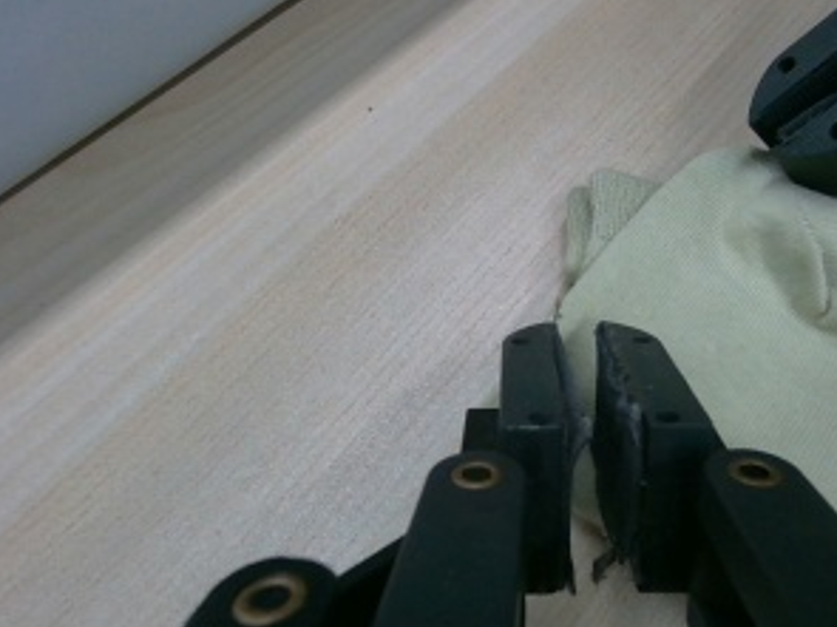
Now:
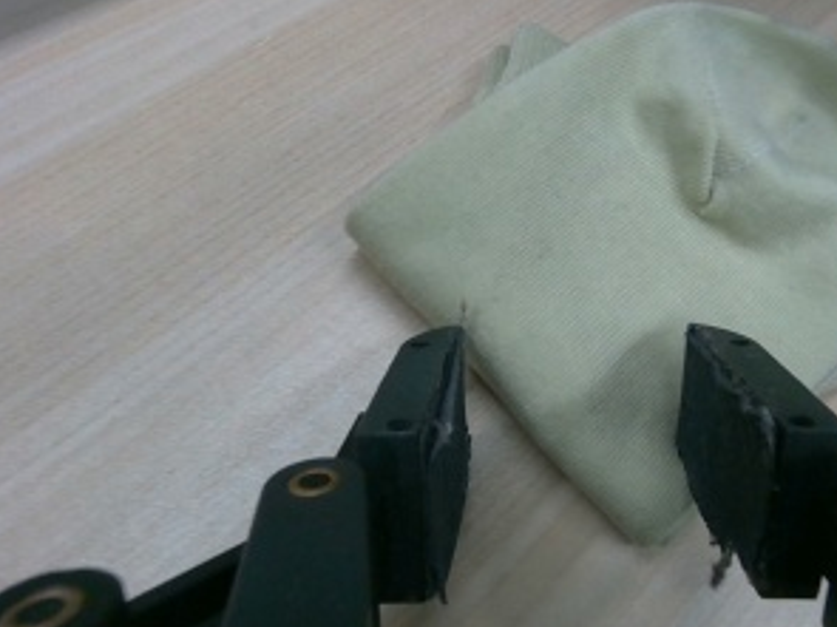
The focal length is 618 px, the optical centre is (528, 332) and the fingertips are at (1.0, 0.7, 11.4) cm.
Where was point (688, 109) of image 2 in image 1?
[781, 230]
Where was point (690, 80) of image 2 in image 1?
[775, 204]
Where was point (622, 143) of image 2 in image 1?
[724, 279]
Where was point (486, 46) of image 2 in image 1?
[559, 183]
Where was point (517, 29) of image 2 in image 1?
[592, 172]
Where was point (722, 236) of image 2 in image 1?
out of view
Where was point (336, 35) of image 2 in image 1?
[411, 199]
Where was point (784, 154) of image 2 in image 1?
out of view
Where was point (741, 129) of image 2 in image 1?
out of view
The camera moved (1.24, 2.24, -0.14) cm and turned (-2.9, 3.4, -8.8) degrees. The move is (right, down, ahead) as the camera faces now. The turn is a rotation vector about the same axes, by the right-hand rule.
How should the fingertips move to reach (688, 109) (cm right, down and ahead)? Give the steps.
Match in image 1: (781, 230)
Lens distortion: small
Corrected for the turn = (781, 230) rotated by (2.9, -3.4, 8.8) degrees = (756, 237)
Disparity in y = 237 - 109 = 128 px
Pixels from centre = 237 - 332 = -95 px
Depth = (focal length * move down - pixels from centre * move ahead) / disparity = (618 * 2.24 - (-95) * (-0.14)) / 128 = (1384.32 - 13.3) / 128 = 1371.02 / 128 = 10.7 cm
Right of the camera = (x - centre x) * depth / focal length = (688 - 528) * 10.7 / 618 = 2.8 cm
Down from the camera = (y - centre y) * depth / focal length = (109 - 332) * 10.7 / 618 = -3.9 cm
Offset = (right, down, depth) - fingertips = (2.8, -3.9, 10.7) - (1.0, 0.7, 11.4) = (1.8, -4.6, -0.7) cm
Between the fingers? no
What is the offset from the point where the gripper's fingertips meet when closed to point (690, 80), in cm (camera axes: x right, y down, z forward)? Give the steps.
Match in image 1: (775, 204)
Lens distortion: small
Corrected for the turn = (775, 204) rotated by (2.9, -3.4, 8.8) degrees = (754, 211)
Disparity in y = 211 - 80 = 131 px
Pixels from centre = 211 - 332 = -121 px
Depth = (focal length * move down - pixels from centre * move ahead) / disparity = (618 * 2.24 - (-121) * (-0.14)) / 131 = (1384.32 - 16.94) / 131 = 1367.38 / 131 = 10.4 cm
Right of the camera = (x - centre x) * depth / focal length = (690 - 528) * 10.4 / 618 = 2.7 cm
Down from the camera = (y - centre y) * depth / focal length = (80 - 332) * 10.4 / 618 = -4.2 cm
Offset = (right, down, depth) - fingertips = (2.7, -4.2, 10.4) - (1.0, 0.7, 11.4) = (1.7, -4.9, -1.0) cm
Between the fingers? no
